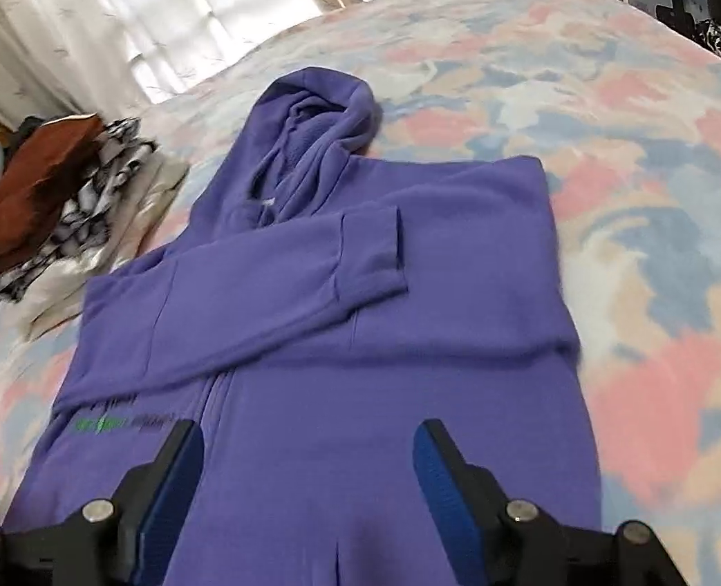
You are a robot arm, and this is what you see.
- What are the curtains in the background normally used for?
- Covering a window
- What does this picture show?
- A purple hooded top lies partly folded on a pastel-patterned bed, with your two gripper fingers in front of it.
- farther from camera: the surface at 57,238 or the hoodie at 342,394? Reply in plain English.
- The surface at 57,238 sits farther back.
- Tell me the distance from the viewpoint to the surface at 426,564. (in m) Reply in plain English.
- Around 0.17 metres.
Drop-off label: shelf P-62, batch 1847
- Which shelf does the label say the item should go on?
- Shelf P-62
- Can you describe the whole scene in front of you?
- A purple hooded garment is laid out on a bed cover patterned in pink, blue and cream, with one sleeve folded across it. A stack of folded fabrics in rust, black-and-white and cream sits to the left, and pale curtains let in light behind it. Your black gripper fingers with blue pads reach in from the bottom of the view.
